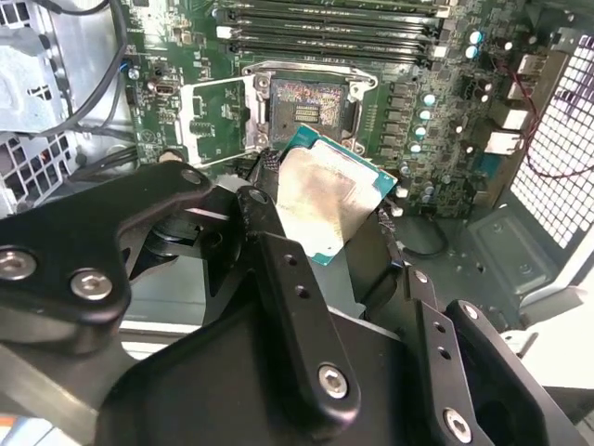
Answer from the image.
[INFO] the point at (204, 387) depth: 5.8 centimetres
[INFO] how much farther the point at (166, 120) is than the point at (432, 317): 20.5 centimetres
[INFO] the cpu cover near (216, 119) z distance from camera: 29.9 centimetres
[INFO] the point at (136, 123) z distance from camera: 30.2 centimetres
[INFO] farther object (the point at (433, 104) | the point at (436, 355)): the point at (433, 104)
